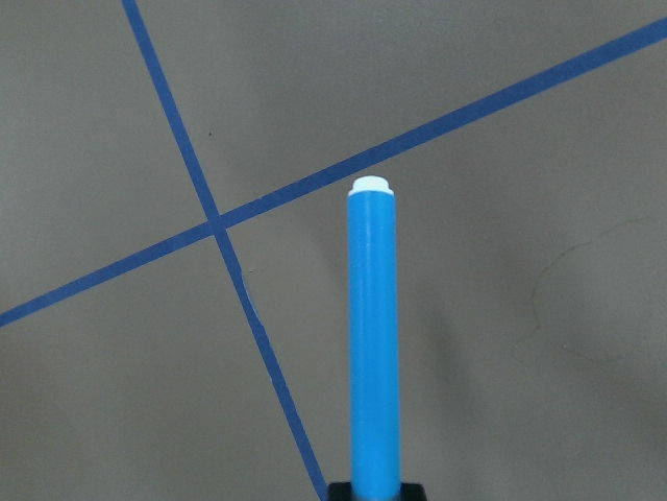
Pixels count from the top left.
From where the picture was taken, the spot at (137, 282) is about 353 mm away.
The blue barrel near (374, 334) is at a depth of 144 mm.
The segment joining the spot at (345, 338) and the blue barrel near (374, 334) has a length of 176 mm.
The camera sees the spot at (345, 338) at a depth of 317 mm.
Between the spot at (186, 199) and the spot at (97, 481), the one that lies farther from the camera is the spot at (97, 481).
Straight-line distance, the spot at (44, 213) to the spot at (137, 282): 93 mm.
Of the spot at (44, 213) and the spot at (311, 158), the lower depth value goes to the spot at (311, 158).
